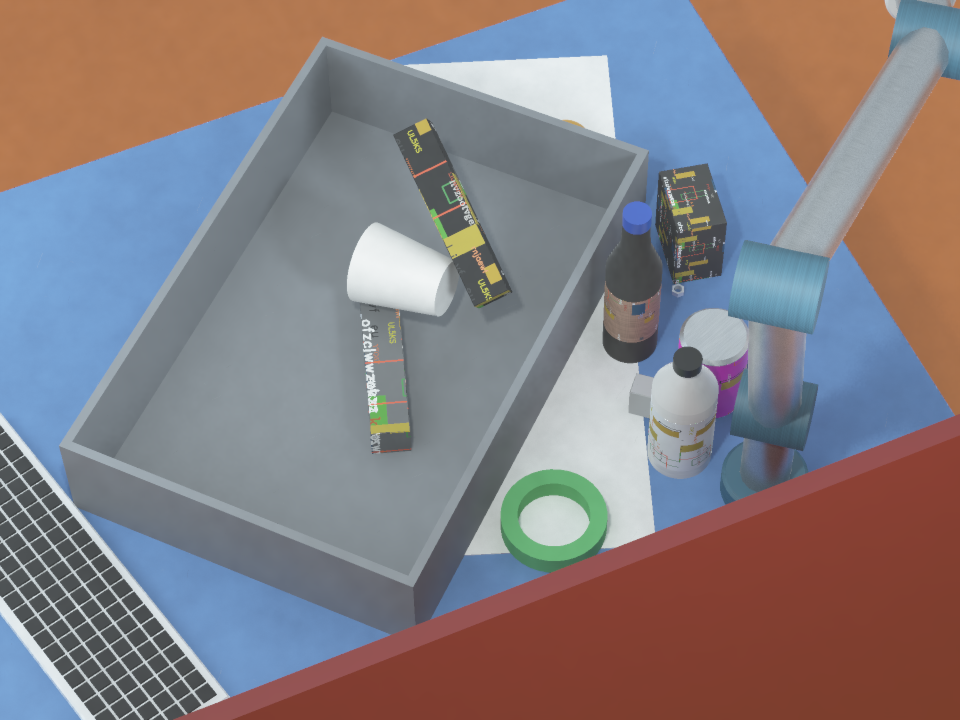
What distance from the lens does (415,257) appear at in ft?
9.509

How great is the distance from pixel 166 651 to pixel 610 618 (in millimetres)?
553

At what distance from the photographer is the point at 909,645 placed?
2754 mm

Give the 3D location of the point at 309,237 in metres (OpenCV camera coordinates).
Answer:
(-0.192, -0.138, 3.068)

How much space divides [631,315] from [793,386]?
332mm

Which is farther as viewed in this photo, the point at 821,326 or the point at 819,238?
the point at 821,326

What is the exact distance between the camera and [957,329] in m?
3.758

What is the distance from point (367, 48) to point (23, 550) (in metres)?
1.428

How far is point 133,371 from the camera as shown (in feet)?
9.418

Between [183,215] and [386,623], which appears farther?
[183,215]

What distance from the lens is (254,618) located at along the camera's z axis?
2.799 m

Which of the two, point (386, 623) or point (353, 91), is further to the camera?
point (353, 91)

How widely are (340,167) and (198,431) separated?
385mm

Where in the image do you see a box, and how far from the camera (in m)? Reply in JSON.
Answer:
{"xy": [690, 223], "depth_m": 2.952}

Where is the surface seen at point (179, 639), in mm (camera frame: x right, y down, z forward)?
(-305, 284, 2770)

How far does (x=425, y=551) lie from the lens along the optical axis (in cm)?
270.2

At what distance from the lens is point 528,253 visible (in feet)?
10.012

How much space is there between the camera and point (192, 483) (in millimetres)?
2887
